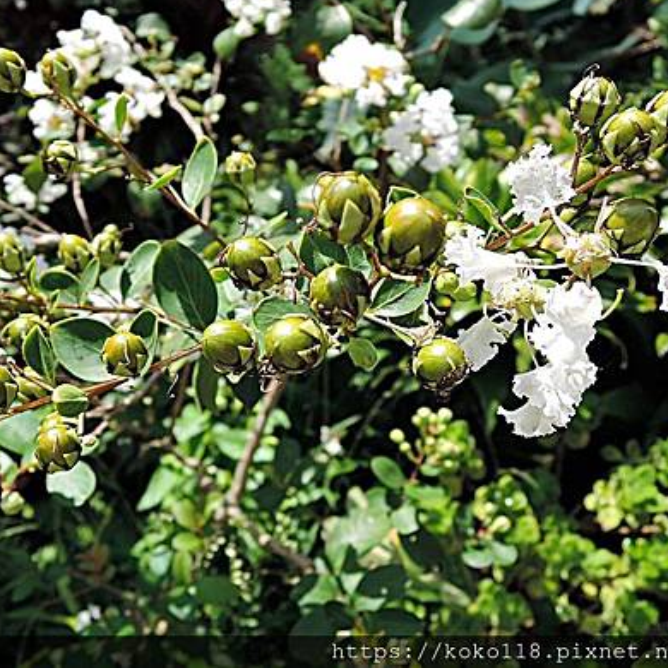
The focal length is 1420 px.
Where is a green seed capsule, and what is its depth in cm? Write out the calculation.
Location: (411, 235)
Opposite edges: (393, 269), (429, 201)
Span in the image = √((429 - 393)² + (269 - 201)²) = 77 px
True span ≈ 1.2 cm
Depth = focal length × true span / span in the image = 1420 × 1.2 / 77 = 22.1 cm
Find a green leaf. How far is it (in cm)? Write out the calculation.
Location: (184, 285)
Opposite edges: (161, 244), (206, 326)
Span in the image = √((206 - 161)² + (326 - 244)²) = 94 px
True span ≈ 1.8 cm
Depth = focal length × true span / span in the image = 1420 × 1.8 / 94 = 27.2 cm
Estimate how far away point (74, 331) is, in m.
0.269
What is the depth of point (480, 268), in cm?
23.4
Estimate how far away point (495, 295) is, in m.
0.239
